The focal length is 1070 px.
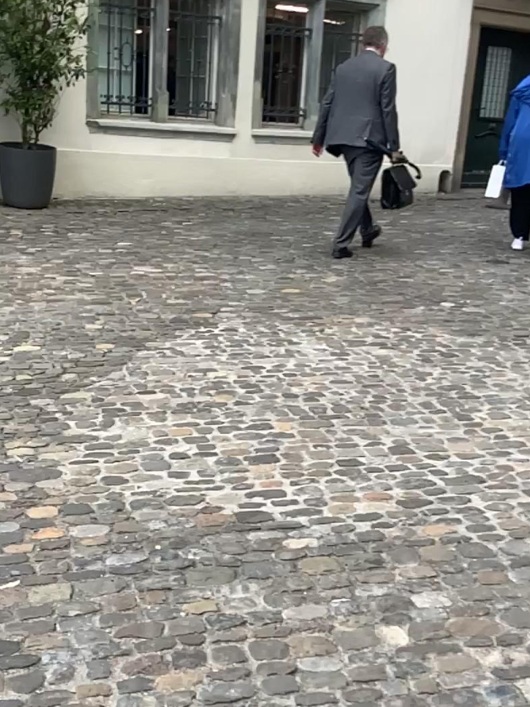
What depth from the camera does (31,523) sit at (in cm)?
322

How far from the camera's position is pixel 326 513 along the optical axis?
133 inches

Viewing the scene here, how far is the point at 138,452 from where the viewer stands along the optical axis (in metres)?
3.87

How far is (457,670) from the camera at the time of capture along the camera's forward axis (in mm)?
2466

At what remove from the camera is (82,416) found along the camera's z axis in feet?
13.9

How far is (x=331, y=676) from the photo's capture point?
2431 millimetres

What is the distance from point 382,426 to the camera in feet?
13.9

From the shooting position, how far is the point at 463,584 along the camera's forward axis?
9.54ft

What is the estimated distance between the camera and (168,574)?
115 inches

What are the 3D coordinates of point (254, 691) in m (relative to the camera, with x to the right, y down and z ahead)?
(-0.02, 0.76, 2.36)
